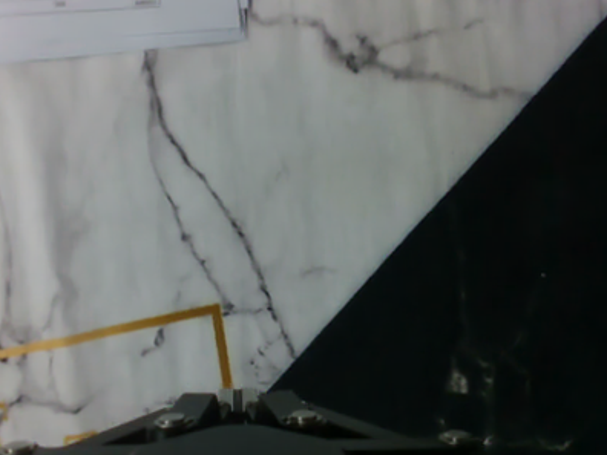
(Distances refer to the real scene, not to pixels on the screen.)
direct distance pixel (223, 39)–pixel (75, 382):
0.205 m
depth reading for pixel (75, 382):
0.379 m
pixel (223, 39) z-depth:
0.365 m
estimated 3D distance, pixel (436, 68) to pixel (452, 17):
0.028 m
